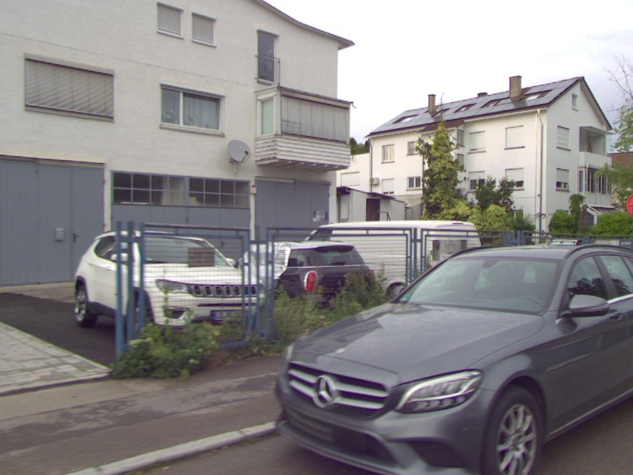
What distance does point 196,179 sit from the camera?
23647 mm

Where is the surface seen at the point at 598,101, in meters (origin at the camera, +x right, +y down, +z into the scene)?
(21.01, -9.71, 41.13)

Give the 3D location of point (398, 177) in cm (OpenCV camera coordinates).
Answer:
(673, -475, 4585)

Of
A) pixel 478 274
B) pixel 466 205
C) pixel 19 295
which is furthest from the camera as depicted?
pixel 466 205

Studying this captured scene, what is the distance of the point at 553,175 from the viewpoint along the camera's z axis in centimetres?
3668

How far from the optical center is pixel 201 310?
7.18 meters

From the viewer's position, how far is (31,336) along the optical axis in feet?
26.2

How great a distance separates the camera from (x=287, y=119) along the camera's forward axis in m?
20.2

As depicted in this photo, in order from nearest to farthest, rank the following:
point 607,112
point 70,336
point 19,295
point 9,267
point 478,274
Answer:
point 478,274
point 70,336
point 19,295
point 9,267
point 607,112

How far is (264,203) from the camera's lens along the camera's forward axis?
69.4 feet

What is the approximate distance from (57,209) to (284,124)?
803cm

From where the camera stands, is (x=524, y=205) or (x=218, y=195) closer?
(x=218, y=195)

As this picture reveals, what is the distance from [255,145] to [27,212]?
8.16m

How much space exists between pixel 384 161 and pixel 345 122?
2539 centimetres

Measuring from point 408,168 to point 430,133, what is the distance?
13.5ft

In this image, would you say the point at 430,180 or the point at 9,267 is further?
the point at 430,180

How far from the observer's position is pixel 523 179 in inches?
1635

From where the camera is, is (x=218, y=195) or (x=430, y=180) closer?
(x=218, y=195)

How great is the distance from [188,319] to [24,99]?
40.8 feet

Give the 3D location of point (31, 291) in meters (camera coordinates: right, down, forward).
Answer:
(-7.32, 1.34, 14.46)

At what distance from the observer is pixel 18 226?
15.6 m

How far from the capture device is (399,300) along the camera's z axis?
16.1 ft

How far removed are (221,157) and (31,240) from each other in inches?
268
